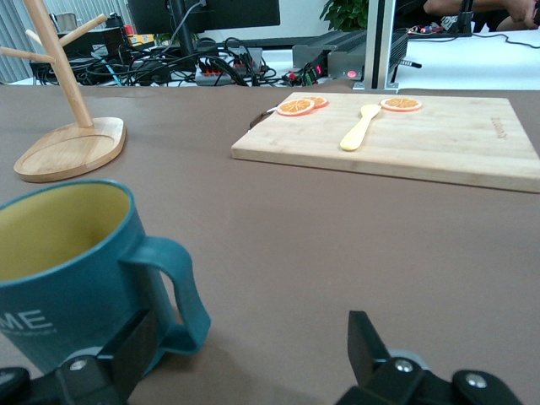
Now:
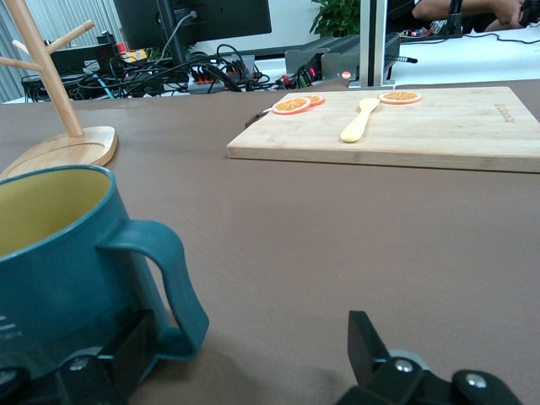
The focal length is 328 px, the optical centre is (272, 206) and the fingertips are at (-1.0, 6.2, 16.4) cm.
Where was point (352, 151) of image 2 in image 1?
[350, 160]
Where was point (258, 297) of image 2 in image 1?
[256, 298]
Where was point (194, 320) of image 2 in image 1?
[198, 319]
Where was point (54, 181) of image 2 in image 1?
[78, 193]
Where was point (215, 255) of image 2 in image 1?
[217, 256]
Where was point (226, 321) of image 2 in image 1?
[226, 319]
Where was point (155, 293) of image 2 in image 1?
[165, 295]
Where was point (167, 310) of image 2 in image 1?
[174, 309]
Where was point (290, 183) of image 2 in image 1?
[290, 188]
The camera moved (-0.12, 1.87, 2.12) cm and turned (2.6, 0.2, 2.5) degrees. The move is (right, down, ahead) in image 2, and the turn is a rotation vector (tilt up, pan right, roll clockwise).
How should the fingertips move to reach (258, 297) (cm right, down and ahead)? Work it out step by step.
Same point in image 1: (256, 298)
Lens distortion: small
With the camera's turn undone = (256, 298) rotated by (-2.6, -0.2, -2.5) degrees = (259, 315)
Parallax in y = 315 − 297 = 18 px
Pixels from centre = 315 − 206 = 109 px
Depth = (focal length × move down − pixels from centre × move ahead) ÷ parallax = (328 × 1.87 − 109 × 2.12) ÷ 18 = (613.36 − 231.08) ÷ 18 = 382.28 ÷ 18 = 21.2 cm
Right of the camera = (x − centre x) × depth ÷ focal length = (258 − 272) × 21.2 ÷ 328 = -0.9 cm
Down from the camera = (y − centre y) × depth ÷ focal length = (297 − 206) × 21.2 ÷ 328 = 5.9 cm
From the fingertips = (right, down, depth) − fingertips = (-0.9, 5.9, 21.2) − (-1.0, 6.2, 16.4) = (0.1, -0.3, 4.8) cm
Between the fingers? no
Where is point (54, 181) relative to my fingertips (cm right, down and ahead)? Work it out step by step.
Same point in image 1: (78, 193)
Lens distortion: small
With the camera's turn undone = (78, 193) rotated by (-2.6, -0.2, -2.5) degrees = (76, 216)
Parallax in y = 216 − 181 = 35 px
Pixels from centre = 216 − 206 = 10 px
Depth = (focal length × move down − pixels from centre × move ahead) ÷ parallax = (328 × 1.87 − 10 × 2.12) ÷ 35 = (613.36 − 21.2) ÷ 35 = 592.16 ÷ 35 = 16.9 cm
Right of the camera ≈ -11.4 cm
Down from the camera ≈ -1.3 cm
From the fingertips = (right, down, depth) − fingertips = (-11.4, -1.3, 16.9) − (-1.0, 6.2, 16.4) = (-10.4, -7.5, 0.5) cm
Between the fingers? no
